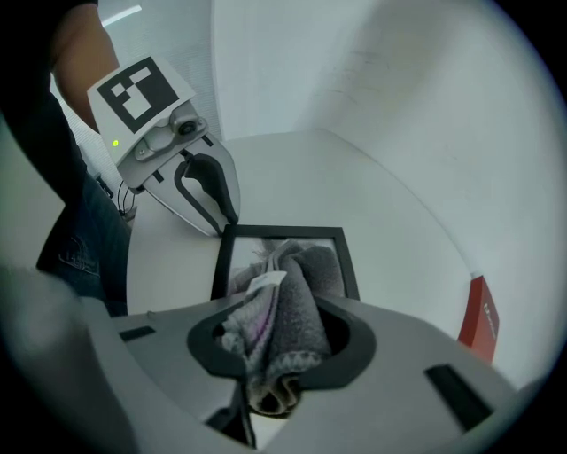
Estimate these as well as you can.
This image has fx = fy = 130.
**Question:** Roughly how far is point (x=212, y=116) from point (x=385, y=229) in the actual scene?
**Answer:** That's roughly 1448mm.

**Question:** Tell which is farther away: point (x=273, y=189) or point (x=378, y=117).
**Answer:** Point (x=378, y=117) sits farther back.

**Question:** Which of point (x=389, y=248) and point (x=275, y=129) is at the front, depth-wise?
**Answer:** Point (x=389, y=248), it seems.

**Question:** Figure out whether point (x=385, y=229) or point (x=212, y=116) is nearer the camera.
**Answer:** Pretty sure it's point (x=385, y=229).

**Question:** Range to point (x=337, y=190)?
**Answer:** 239mm, roughly.

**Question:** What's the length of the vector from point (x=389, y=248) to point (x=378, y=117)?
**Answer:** Approximately 369mm.

